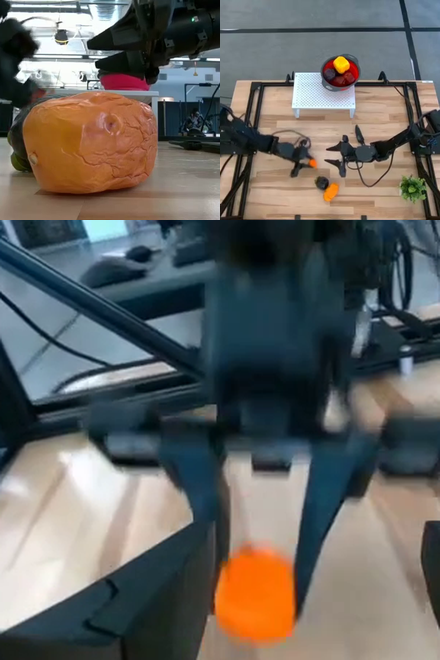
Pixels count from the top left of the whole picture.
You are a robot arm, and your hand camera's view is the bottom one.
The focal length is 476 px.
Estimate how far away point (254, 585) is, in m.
0.194
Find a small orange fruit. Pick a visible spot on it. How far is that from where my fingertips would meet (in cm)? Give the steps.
Where the fingertips would meet: at (321, 540), depth ≈ 10.9 cm
Small orange fruit: at (253, 595), depth ≈ 19.2 cm
Forward = object depth − fingertip depth = 19.2 − 10.9 = 8.3 cm
Right of the fingertips ≈ -1.9 cm
Down from the fingertips ≈ 3.7 cm
Straight-line distance = √(forward² + right² + down²) = √(8.3² + (-1.9)² + 3.7²) = 9.3 cm
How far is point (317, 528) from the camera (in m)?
0.205
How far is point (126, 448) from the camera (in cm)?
24.3
